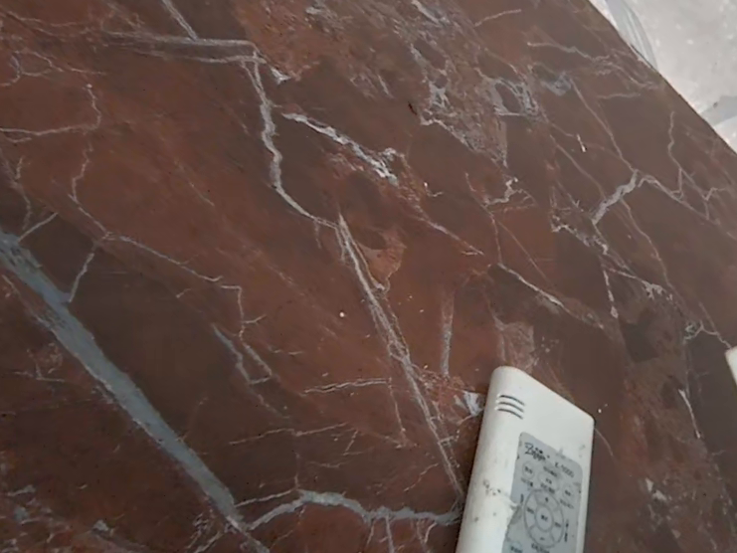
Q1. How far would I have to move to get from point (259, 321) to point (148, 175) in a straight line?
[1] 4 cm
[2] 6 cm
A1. 2

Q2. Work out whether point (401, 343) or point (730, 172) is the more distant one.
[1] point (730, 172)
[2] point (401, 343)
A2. 1

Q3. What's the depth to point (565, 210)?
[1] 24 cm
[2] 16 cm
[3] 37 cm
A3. 3

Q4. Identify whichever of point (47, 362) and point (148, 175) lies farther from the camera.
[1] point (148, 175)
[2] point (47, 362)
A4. 1

